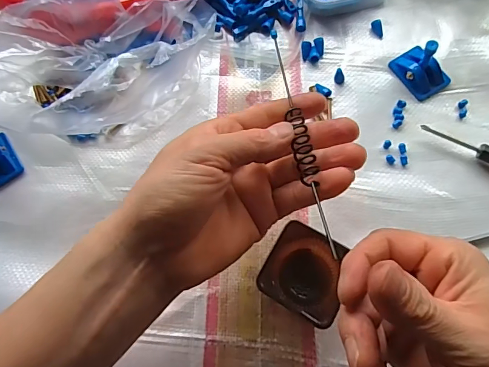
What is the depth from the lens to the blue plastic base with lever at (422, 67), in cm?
34.7
